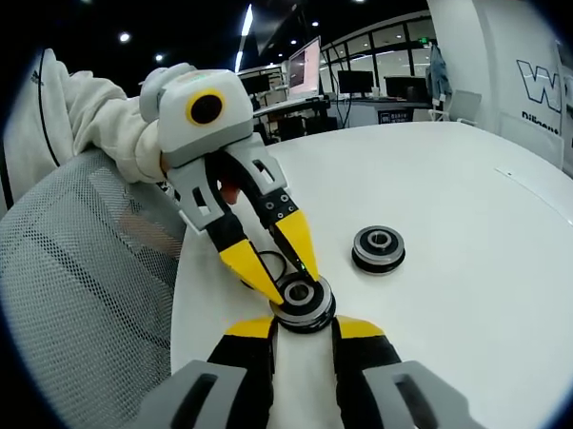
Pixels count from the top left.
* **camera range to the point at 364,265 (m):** 0.14
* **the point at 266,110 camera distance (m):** 0.61
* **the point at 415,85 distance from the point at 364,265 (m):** 3.23
